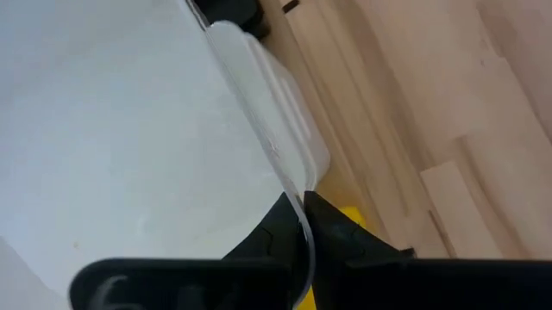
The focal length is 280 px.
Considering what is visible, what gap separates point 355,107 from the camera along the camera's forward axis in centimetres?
39.5

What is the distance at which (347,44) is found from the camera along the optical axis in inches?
15.55

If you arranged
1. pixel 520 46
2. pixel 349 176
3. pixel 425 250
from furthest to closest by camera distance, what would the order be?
pixel 425 250 → pixel 520 46 → pixel 349 176

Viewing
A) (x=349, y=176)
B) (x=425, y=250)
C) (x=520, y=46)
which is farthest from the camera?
(x=425, y=250)

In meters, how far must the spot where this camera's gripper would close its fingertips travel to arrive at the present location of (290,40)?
0.217

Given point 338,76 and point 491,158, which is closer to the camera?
point 491,158

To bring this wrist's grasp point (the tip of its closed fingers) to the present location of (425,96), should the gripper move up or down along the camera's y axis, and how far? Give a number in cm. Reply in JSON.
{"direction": "up", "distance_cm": 9.8}

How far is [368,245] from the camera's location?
6.4cm

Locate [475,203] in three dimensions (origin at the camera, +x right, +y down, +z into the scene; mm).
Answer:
(245, 58, 342)

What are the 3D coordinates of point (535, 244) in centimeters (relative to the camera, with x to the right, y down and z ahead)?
(29.9, 10.1, 32.2)

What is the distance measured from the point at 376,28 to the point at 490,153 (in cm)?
21.4

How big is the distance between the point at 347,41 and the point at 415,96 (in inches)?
4.80

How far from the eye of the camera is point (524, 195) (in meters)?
0.322

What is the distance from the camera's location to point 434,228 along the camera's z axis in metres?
0.364

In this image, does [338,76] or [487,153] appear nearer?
[487,153]

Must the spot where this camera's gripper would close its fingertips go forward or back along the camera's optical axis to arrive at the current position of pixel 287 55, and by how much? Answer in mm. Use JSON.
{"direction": "forward", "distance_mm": 170}

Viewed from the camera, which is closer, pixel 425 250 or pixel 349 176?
pixel 349 176

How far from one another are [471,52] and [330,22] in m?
0.185

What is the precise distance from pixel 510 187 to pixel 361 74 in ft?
0.746

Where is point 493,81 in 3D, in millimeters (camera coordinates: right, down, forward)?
(255, -90, 326)

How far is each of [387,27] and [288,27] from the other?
0.169 m

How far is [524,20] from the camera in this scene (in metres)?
0.312

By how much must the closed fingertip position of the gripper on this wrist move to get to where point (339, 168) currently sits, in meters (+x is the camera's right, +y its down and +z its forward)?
(0.049, -0.008, 0.158)

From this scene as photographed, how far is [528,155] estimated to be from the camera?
318mm

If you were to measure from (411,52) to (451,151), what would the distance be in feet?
0.454

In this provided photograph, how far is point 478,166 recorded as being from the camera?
1.111 feet

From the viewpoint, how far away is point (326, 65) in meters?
0.410
